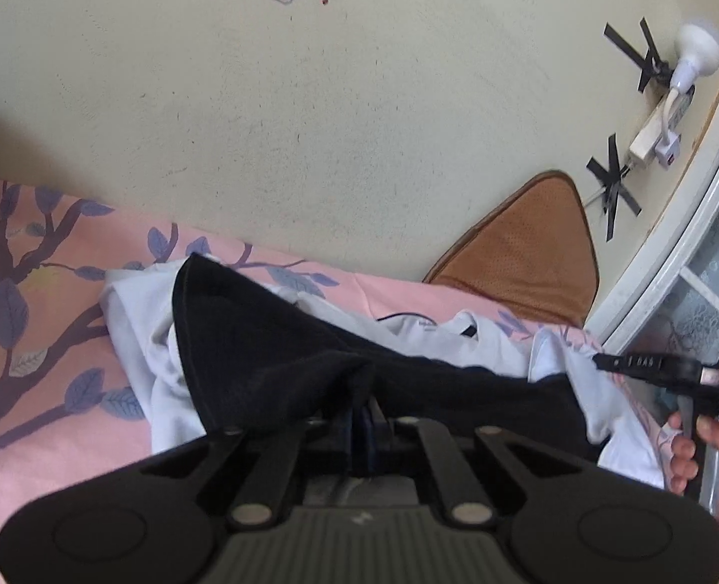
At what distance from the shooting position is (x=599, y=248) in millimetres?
541

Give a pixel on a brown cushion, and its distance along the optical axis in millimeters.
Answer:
(522,267), 456 millimeters

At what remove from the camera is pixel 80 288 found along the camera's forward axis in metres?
0.175

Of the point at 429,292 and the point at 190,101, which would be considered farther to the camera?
the point at 429,292

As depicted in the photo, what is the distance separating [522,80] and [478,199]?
0.143 metres

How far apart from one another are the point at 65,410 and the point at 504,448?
0.166m

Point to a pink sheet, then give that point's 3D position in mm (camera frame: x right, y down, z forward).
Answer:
(52, 422), at (-128, 52, 108)

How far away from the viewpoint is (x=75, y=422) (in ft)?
0.377

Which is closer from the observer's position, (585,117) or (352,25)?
(352,25)

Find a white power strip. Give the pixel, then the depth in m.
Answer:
(653, 131), 0.368 m

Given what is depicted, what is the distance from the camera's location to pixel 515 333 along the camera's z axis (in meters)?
0.402

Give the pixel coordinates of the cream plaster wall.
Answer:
[301, 121]

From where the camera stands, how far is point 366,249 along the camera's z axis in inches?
14.66

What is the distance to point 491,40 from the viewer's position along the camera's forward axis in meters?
0.272

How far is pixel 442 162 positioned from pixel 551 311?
328 mm

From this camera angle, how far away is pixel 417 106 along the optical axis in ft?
0.970

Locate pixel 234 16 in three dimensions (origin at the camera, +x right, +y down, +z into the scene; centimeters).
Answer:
(-8.9, -19.8, 20.0)

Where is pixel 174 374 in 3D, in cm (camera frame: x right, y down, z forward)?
(-7.7, 3.3, 13.9)

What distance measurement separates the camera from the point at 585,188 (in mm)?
436

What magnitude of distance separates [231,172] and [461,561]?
0.294 m

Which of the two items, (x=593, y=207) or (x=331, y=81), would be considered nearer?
(x=331, y=81)
